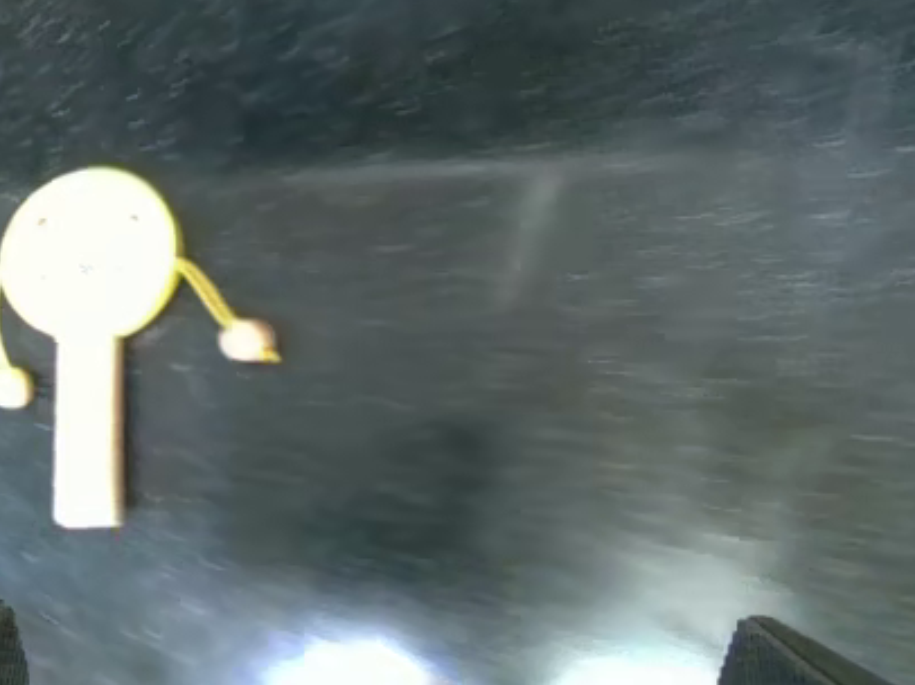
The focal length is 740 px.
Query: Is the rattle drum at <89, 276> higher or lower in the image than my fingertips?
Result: higher
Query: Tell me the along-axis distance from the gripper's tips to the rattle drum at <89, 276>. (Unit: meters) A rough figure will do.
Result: 0.12
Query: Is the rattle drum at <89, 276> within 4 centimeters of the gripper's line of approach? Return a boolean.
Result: false
